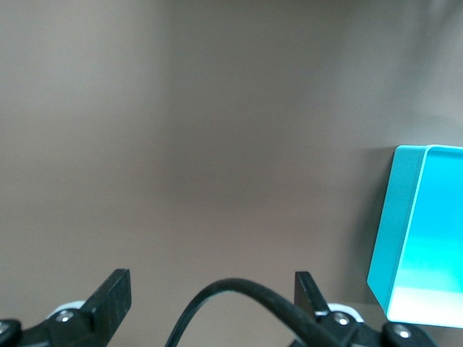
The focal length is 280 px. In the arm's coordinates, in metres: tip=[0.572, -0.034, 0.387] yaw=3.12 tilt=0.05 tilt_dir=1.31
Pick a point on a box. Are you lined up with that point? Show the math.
Box: pixel (391, 225)
Where the gripper would land: (227, 176)
Gap right in the image ≈ 0.280 m
Gap up in the image ≈ -0.083 m
Image right, in the arm's axes = (cos(yaw), sin(yaw)) = (cos(3.12), sin(3.12)) = (-1.000, 0.022)
Image up, in the arm's axes = (-sin(yaw), cos(yaw)) = (-0.022, -1.000)
Move = gap right · image right + gap up · image up = 0.280 · (-1.000, 0.022) + (-0.083) · (-0.022, -1.000) = (-0.278, 0.089) m
Goal = tip + move = (0.572, -0.034) + (-0.278, 0.089) = (0.294, 0.055) m
Distance to move = √((-0.278)² + 0.089²) = 0.292 m
Lined up (within 0.02 m)? 0.292 ≥ 0.02, so no
